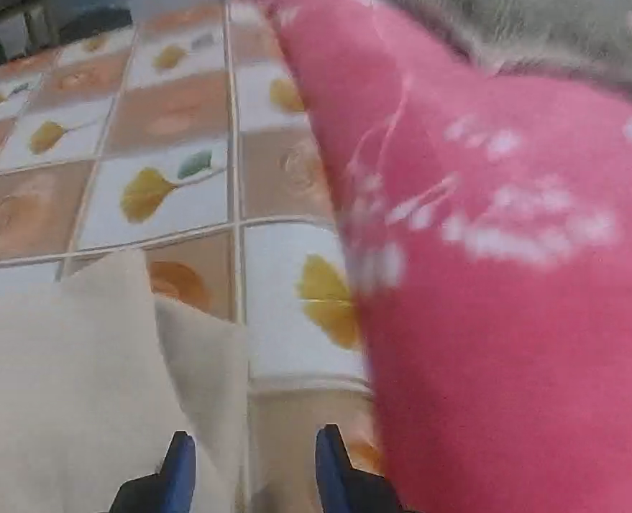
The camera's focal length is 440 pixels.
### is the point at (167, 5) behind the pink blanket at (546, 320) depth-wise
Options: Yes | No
Yes

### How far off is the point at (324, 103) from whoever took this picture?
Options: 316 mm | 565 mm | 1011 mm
316 mm

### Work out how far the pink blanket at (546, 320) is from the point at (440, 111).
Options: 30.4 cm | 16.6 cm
16.6 cm

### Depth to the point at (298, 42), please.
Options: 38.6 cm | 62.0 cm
38.6 cm

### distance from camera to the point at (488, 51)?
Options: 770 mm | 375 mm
375 mm

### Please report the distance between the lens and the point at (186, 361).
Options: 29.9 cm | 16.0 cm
16.0 cm

